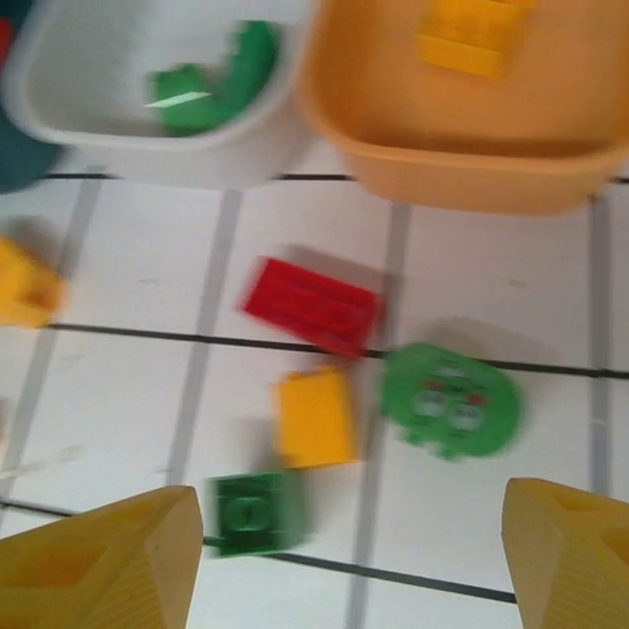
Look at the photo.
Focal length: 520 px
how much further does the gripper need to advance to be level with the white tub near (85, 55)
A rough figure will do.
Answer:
Looks like 29cm.
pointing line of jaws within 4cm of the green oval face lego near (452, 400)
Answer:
No.
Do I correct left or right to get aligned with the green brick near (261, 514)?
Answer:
That's left.
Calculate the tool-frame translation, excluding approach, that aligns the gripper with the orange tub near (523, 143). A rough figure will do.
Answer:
Aligning the claw with the orange tub near (523, 143) in gripper coordinates takes 10cm to the right and 3cm up.
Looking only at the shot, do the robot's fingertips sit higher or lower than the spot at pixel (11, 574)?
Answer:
The robot's fingertips are higher in the shot.
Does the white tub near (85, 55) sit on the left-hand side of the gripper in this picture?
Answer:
Yes.
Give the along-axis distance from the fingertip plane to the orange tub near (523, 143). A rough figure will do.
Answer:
Something like 22cm.
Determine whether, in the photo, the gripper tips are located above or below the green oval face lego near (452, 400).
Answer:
In the photo, the gripper tips are below the green oval face lego near (452, 400).
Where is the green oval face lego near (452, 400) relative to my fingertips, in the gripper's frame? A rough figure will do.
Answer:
In the end effector's own frame, reaching the green oval face lego near (452, 400) takes a move of 5cm to the right, 5cm down and 11cm forward.
